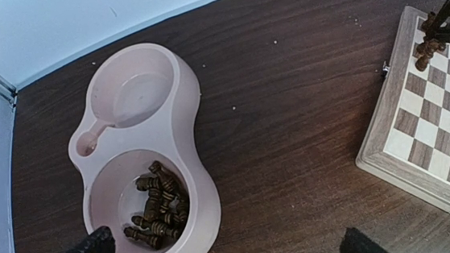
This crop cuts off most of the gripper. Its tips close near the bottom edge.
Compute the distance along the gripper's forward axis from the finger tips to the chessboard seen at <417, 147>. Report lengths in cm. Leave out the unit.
15.5
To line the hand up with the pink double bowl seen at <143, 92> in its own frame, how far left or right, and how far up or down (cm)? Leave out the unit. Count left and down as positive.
12.0, 4.9
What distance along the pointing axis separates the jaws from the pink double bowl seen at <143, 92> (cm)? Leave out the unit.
28.5
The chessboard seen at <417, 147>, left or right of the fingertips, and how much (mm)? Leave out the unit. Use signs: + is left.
-220
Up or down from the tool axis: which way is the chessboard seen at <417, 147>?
down
